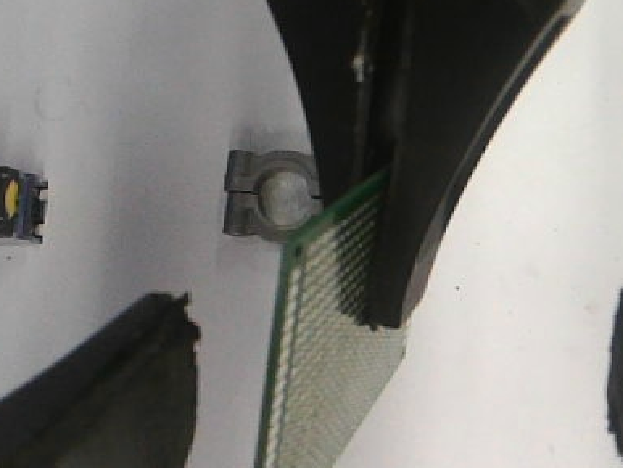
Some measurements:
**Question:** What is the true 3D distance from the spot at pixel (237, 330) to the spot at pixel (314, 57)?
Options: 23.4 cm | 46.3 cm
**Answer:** 23.4 cm

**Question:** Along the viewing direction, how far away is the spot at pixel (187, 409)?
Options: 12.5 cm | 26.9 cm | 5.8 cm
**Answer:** 12.5 cm

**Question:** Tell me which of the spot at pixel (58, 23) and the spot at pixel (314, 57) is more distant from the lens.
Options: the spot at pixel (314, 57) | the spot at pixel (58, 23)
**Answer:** the spot at pixel (58, 23)

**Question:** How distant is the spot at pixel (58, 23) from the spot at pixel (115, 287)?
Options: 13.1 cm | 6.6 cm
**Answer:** 13.1 cm

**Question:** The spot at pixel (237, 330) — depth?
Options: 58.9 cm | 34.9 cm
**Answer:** 34.9 cm

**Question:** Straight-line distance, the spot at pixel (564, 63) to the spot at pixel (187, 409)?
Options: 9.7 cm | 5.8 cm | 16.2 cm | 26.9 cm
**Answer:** 26.9 cm

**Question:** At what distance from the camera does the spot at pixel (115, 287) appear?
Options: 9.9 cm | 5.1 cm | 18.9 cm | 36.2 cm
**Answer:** 36.2 cm

